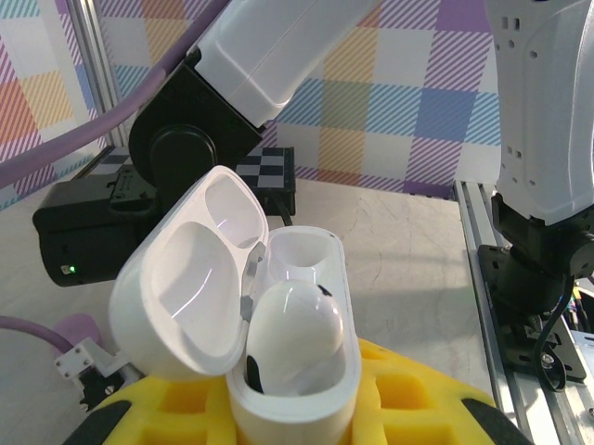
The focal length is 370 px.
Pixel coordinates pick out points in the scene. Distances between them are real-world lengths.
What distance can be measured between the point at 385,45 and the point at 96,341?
59.2 cm

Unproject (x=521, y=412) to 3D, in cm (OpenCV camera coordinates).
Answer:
(20.1, 16.5, 31.5)

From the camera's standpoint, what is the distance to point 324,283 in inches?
3.18

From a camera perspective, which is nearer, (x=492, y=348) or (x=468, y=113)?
(x=492, y=348)

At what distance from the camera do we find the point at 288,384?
5.5 cm

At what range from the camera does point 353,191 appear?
64.5 cm

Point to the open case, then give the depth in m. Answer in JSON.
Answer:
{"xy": [295, 399], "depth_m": 0.051}

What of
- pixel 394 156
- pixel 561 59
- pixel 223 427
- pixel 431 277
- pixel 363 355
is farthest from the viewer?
pixel 394 156

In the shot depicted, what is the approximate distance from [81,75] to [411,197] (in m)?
0.692

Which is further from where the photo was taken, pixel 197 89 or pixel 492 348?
pixel 492 348

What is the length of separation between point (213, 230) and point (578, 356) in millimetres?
429

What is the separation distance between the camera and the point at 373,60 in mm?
619

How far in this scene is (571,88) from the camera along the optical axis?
9.65 inches

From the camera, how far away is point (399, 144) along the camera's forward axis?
2.232 feet

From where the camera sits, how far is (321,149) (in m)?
0.729

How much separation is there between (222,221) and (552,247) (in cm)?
35.2

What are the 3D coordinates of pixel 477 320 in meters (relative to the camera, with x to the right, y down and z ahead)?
(0.206, 0.107, 0.401)

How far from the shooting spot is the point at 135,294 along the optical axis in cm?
4.7
